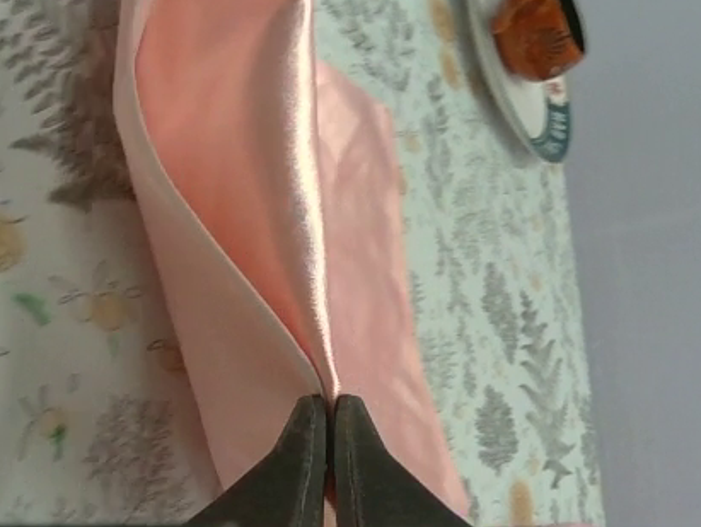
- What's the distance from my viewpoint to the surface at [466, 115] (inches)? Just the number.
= 20.3
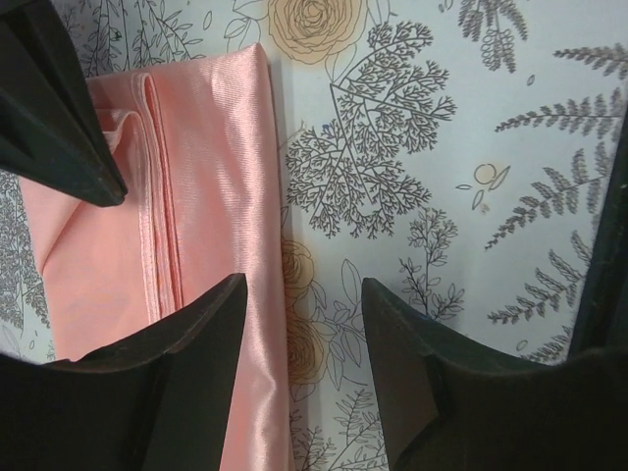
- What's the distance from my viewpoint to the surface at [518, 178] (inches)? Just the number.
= 5.4
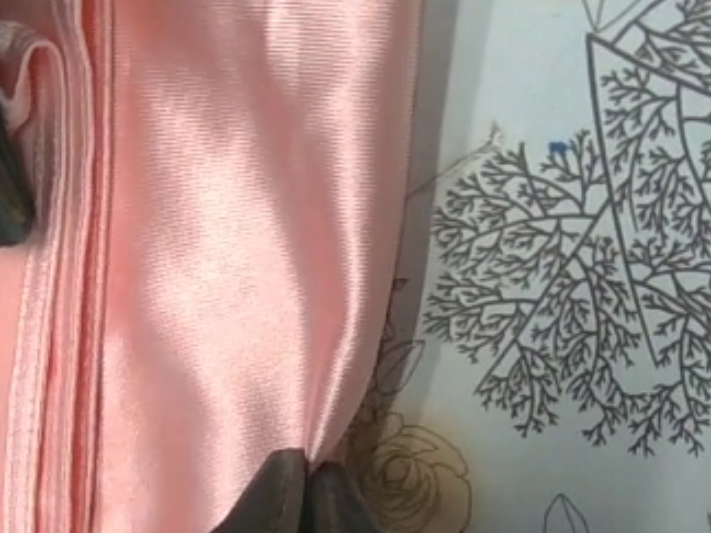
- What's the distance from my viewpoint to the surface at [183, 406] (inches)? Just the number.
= 6.3
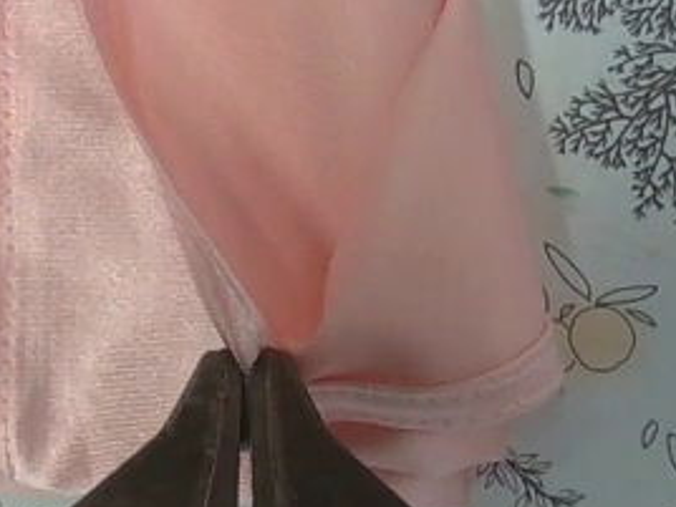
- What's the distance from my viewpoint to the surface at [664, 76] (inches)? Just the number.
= 5.7
